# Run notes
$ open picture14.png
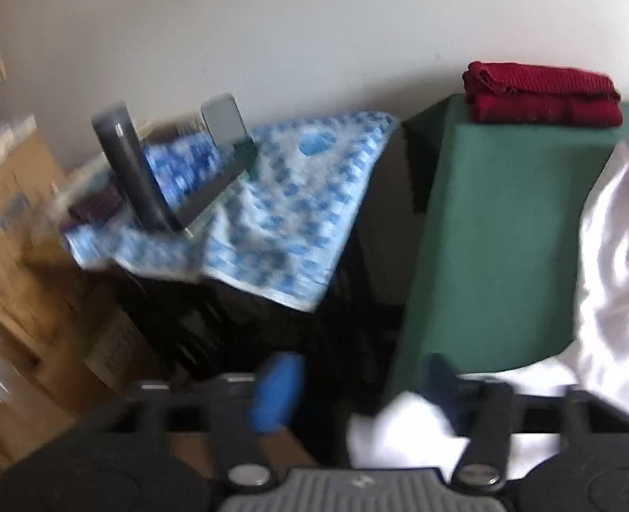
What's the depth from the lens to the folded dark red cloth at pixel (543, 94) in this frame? 50.4 centimetres
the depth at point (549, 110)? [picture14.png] 50.4 centimetres
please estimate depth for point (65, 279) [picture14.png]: 90.0 centimetres
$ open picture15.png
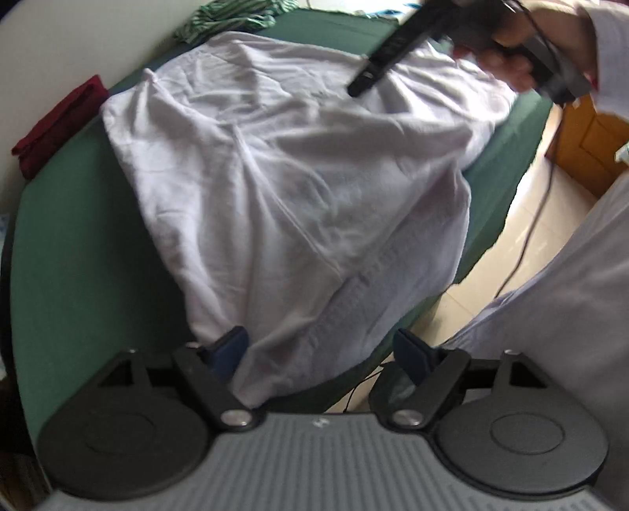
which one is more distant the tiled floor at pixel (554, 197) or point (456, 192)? the tiled floor at pixel (554, 197)
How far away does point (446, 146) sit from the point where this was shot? 21.2 centimetres
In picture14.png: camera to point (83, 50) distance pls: 85.7 centimetres
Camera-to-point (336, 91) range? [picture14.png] 78.0 centimetres
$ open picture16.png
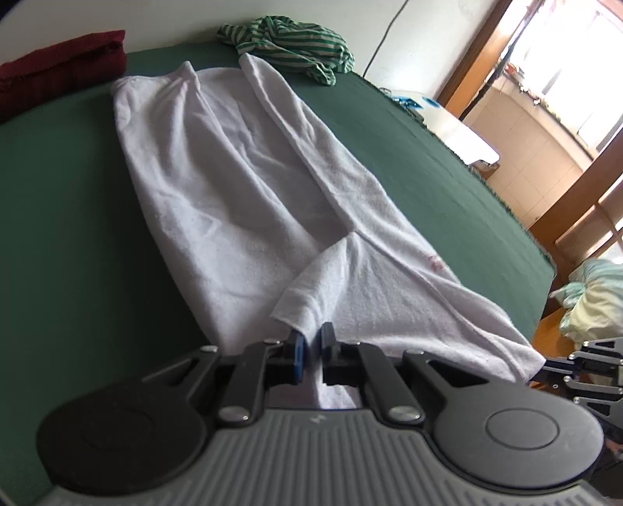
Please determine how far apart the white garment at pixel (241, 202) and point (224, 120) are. 15.4 centimetres
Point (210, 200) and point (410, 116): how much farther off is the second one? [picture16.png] 30.2 centimetres
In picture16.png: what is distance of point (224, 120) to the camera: 29.9 centimetres
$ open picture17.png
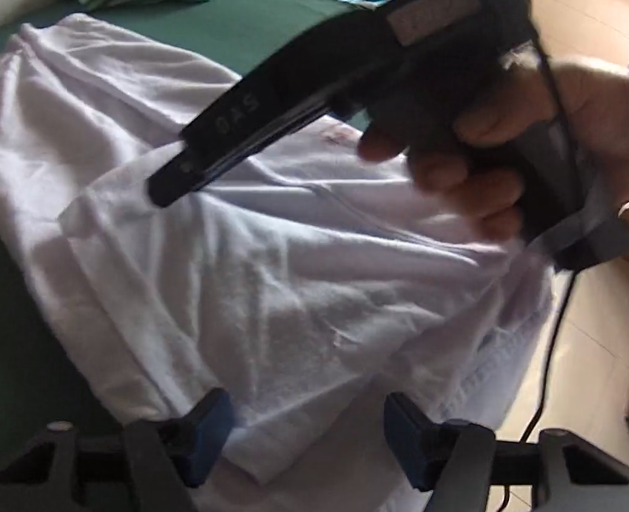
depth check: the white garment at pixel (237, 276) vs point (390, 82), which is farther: the white garment at pixel (237, 276)
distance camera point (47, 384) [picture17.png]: 16.5 centimetres
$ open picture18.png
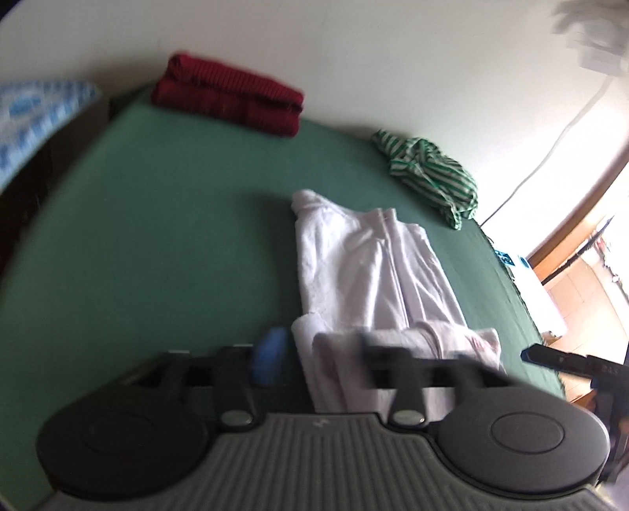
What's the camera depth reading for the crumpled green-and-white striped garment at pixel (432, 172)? 61.2 centimetres
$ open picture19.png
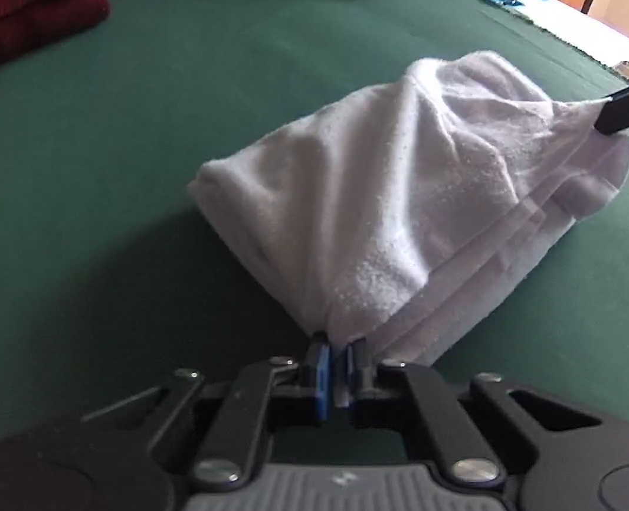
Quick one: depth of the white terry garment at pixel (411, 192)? 17.9 centimetres
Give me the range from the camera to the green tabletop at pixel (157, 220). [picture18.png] 24.2 centimetres
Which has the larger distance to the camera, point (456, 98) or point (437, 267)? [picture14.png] point (456, 98)
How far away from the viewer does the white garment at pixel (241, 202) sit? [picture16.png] 21.8 centimetres
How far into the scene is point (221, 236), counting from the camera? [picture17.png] 20.9 centimetres
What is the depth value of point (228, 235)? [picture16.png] 19.8 centimetres
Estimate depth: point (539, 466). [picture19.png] 5.9 centimetres
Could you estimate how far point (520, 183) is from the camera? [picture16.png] 209.6 centimetres
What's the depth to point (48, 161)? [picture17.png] 26.6 centimetres
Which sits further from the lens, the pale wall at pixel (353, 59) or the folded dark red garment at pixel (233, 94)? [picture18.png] the pale wall
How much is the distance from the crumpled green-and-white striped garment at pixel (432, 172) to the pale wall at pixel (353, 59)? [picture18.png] 31.1 centimetres
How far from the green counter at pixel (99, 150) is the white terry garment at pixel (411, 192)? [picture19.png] 22.5 centimetres
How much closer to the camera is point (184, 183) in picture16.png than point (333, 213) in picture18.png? 13.4 centimetres
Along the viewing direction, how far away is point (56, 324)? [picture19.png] 19.6 centimetres
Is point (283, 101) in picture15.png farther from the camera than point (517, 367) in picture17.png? yes
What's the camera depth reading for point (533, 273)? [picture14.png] 32.8 centimetres
